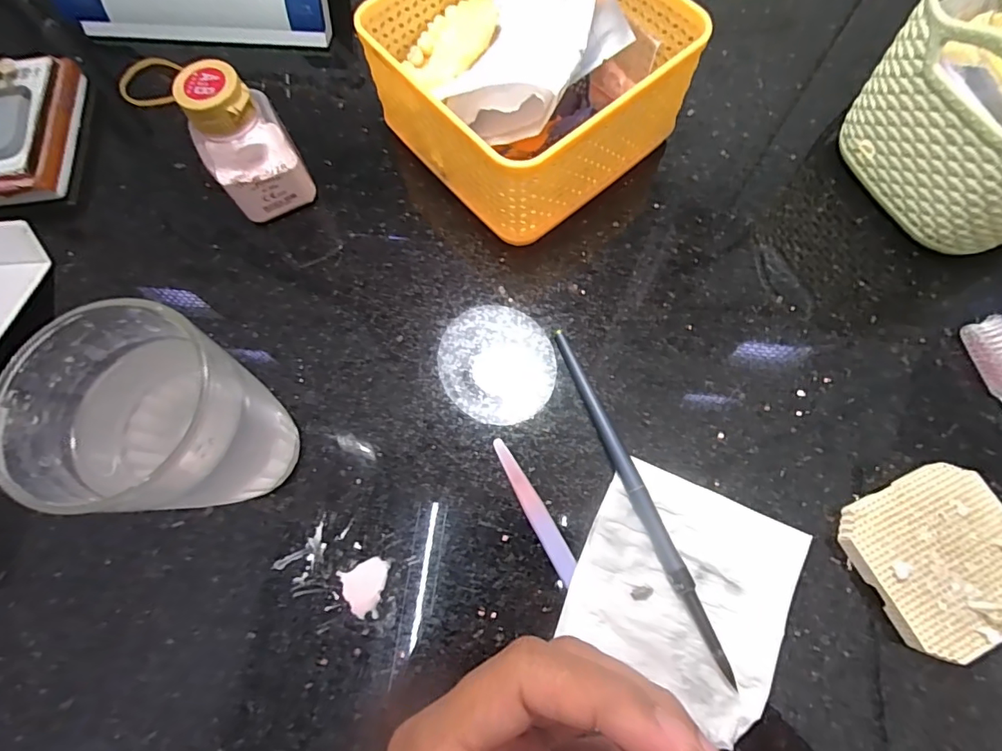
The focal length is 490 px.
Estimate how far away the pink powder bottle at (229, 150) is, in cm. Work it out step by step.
Edge pixels: (150, 58), (304, 206)
Actual size across the line of sight ≈ 10.7 cm
Size in the image = √((304 - 150)² + (206 - 58)²) = 214 px
Distance = focal length × actual size / size in the image = 490 × 10.7 / 214 = 24.5 cm
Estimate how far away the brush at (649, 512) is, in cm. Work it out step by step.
Edge pixels: (557, 331), (736, 689)
Actual size across the line of sight ≈ 18.2 cm
Size in the image = √((736 - 557)² + (689 - 331)²) = 400 px
Distance = focal length × actual size / size in the image = 490 × 18.2 / 400 = 22.3 cm
